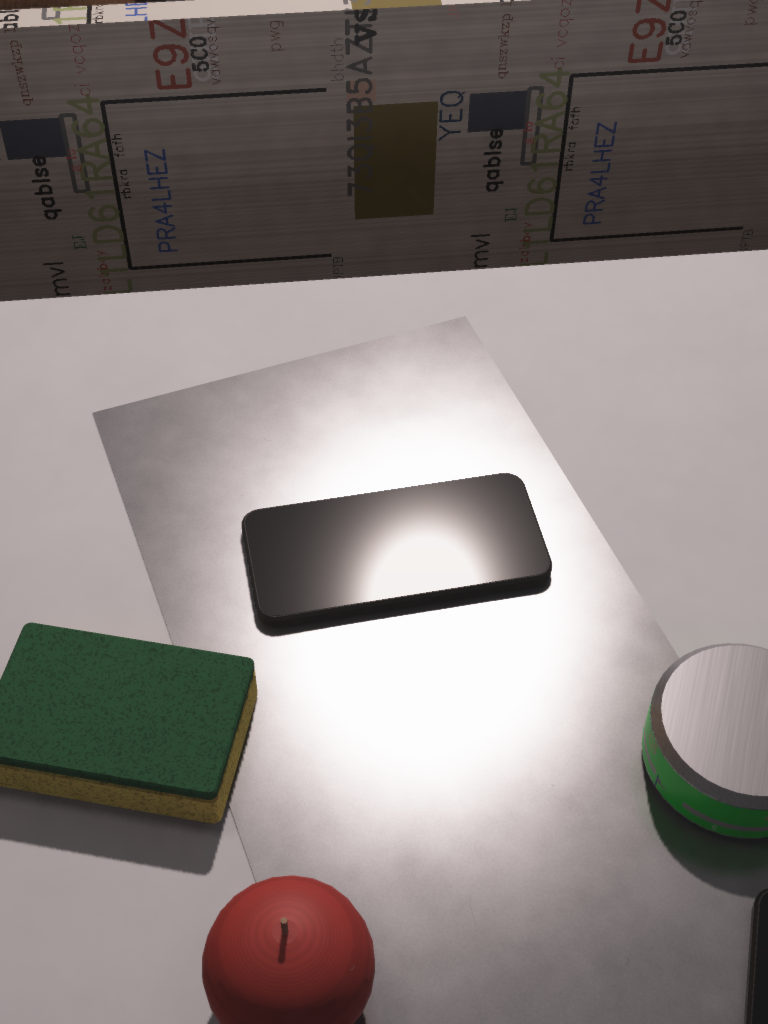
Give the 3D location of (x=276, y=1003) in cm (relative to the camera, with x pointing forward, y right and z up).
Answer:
(51.1, -3.9, -18.0)

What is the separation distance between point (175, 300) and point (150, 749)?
0.329 meters

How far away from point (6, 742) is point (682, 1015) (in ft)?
1.008

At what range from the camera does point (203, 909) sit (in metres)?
0.591

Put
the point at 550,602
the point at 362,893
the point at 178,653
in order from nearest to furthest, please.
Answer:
1. the point at 362,893
2. the point at 178,653
3. the point at 550,602

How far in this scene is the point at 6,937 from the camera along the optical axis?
1.912ft

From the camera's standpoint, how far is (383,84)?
87.4 centimetres

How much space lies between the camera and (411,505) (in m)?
0.725

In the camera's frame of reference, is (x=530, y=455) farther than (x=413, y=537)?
Yes

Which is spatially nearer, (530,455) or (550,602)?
(550,602)

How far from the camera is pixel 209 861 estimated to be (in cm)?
60.6

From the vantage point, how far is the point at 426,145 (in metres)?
0.912

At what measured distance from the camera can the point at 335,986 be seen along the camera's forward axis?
516 millimetres

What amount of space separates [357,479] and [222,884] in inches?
9.37

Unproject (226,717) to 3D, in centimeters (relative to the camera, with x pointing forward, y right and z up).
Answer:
(61.9, -7.0, -9.1)

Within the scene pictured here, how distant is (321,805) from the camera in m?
0.622

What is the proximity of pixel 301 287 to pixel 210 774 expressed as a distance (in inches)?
13.90
